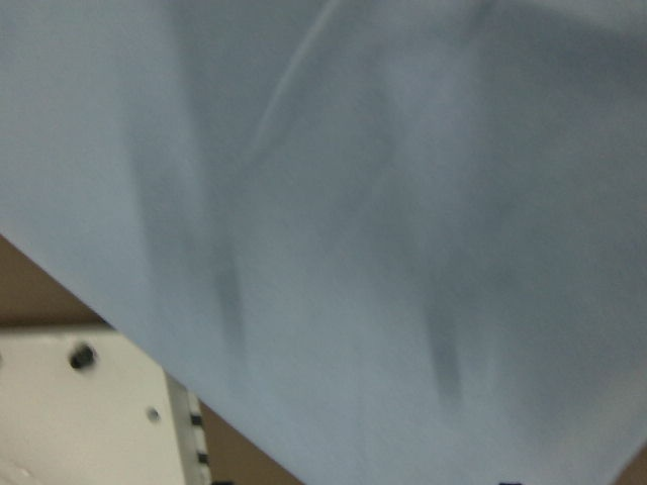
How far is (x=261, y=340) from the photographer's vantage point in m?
0.221

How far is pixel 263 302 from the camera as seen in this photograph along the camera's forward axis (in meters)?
0.218

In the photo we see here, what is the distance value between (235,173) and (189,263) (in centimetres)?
4.9

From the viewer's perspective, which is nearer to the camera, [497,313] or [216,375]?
[497,313]

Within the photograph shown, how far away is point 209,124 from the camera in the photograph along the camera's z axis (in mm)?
213

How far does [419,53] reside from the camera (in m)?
0.189

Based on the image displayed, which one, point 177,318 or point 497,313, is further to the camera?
point 177,318

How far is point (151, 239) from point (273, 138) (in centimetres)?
7.9

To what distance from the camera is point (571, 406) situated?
0.634ft

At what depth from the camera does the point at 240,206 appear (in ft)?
0.706

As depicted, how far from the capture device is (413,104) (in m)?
0.192

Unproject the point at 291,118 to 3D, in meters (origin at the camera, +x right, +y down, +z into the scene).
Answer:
(-0.014, -0.054, 0.205)

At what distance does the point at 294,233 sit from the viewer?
0.211 m

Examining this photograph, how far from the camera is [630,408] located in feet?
0.618

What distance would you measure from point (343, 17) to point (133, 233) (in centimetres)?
14.0

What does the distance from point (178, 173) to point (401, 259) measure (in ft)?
0.364

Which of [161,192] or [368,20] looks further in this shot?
[161,192]

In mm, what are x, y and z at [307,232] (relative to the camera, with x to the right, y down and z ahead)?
(-8, -4, 210)

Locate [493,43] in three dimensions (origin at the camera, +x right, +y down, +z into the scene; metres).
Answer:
(0.066, -0.077, 0.183)

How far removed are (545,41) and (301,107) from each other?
0.099 metres
